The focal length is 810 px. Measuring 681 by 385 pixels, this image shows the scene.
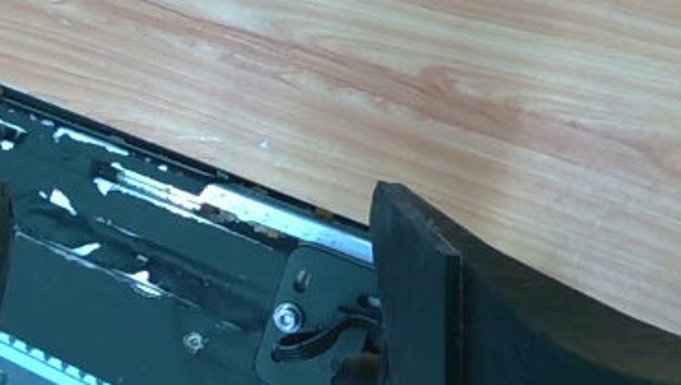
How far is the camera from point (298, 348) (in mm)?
393

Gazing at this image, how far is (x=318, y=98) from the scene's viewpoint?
38.6cm

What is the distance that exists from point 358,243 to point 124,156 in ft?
0.417

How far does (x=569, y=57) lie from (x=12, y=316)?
12.12 inches

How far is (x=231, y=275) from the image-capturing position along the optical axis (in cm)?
40.0

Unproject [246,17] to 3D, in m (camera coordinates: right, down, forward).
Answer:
(-0.047, -0.086, 0.389)

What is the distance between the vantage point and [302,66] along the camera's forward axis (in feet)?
1.265

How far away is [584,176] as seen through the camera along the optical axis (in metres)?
0.368

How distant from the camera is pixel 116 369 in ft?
1.351

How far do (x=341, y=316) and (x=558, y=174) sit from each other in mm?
117

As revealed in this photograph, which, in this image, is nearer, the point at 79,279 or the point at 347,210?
the point at 347,210

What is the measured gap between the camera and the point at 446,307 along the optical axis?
10.2 cm

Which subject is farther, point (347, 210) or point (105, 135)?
point (105, 135)

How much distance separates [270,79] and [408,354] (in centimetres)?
28.1

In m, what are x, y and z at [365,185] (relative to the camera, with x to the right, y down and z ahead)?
(0.010, -0.004, 0.385)

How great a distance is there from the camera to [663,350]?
0.078 metres

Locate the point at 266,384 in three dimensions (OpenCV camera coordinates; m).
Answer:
(-0.037, 0.091, 0.399)

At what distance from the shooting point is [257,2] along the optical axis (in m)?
0.387

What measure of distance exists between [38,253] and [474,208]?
0.224m

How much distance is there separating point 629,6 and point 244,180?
7.58 inches
